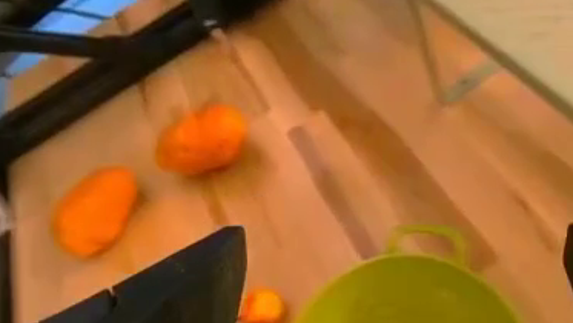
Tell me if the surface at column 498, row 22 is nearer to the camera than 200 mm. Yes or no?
no
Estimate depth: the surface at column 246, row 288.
431 mm
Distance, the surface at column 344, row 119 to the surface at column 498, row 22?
230 mm
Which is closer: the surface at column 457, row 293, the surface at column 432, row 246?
the surface at column 457, row 293
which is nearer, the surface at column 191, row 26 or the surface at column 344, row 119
the surface at column 344, row 119
